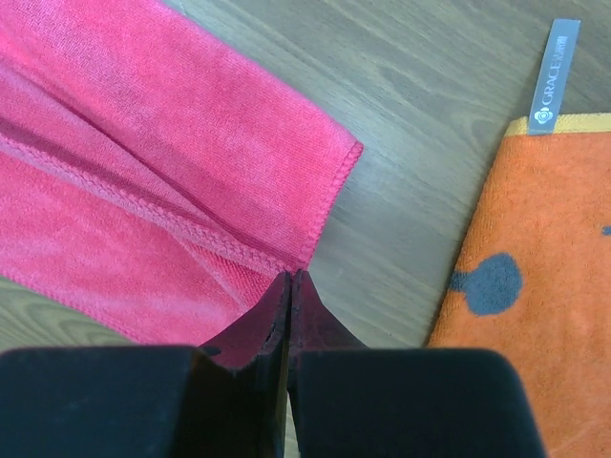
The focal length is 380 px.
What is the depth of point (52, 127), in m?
0.188
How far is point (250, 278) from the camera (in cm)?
19.3
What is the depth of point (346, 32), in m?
0.185
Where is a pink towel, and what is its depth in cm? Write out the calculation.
Pixel: (173, 176)
Edge pixels: (70, 305), (205, 31)
Span in pixels = √((205 − 70)² + (305 − 31)²) = 305 px
True span ≈ 16.4 cm
Depth = focal length × true span ÷ span in pixels = 380 × 16.4 ÷ 305 = 20.4 cm
